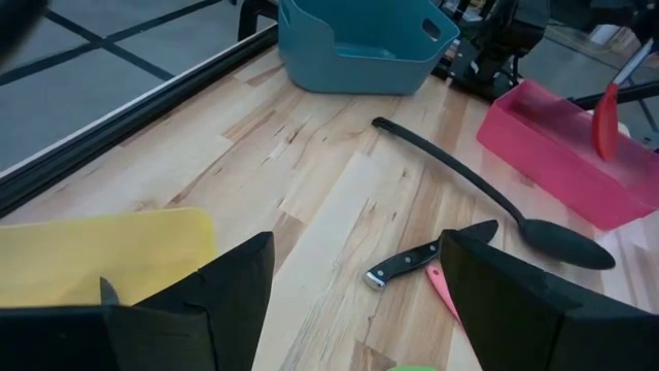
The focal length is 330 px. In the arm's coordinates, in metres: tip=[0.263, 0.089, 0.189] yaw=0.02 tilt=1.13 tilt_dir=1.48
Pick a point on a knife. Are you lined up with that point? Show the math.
Knife: pixel (406, 262)
Going straight down, the gripper lands: below the picture
Gap right in the picture ≈ 0.111 m
Gap up in the picture ≈ 0.123 m
Picture right, in the arm's axes = (cos(yaw), sin(yaw)) = (cos(0.02), sin(0.02)) = (1.000, 0.020)
Picture up, in the arm's axes = (-sin(yaw), cos(yaw)) = (-0.020, 1.000)
Move = gap right × picture right + gap up × picture up = 0.111 × (1.000, 0.020) + 0.123 × (-0.020, 1.000) = (0.109, 0.125) m
Goal = tip + move = (0.263, 0.089) + (0.109, 0.125) = (0.372, 0.214) m
Length of the move = √(0.109² + 0.125²) = 0.166 m
Lined up (within 0.02 m)? 0.166 ≥ 0.02, so no
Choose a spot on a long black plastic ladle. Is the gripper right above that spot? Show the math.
Long black plastic ladle: pixel (548, 236)
Going straight down, the gripper lands: below the picture
Gap right in the picture ≈ 0.302 m
Gap up in the picture ≈ 0.178 m
Picture right, in the arm's axes = (cos(yaw), sin(yaw)) = (cos(0.02), sin(0.02)) = (1.000, 0.020)
Picture up, in the arm's axes = (-sin(yaw), cos(yaw)) = (-0.020, 1.000)
Move = gap right × picture right + gap up × picture up = 0.302 × (1.000, 0.020) + 0.178 × (-0.020, 1.000) = (0.298, 0.184) m
Goal = tip + move = (0.263, 0.089) + (0.298, 0.184) = (0.561, 0.273) m
Length of the move = √(0.298² + 0.184²) = 0.350 m
Lined up (within 0.02 m)? 0.350 ≥ 0.02, so no
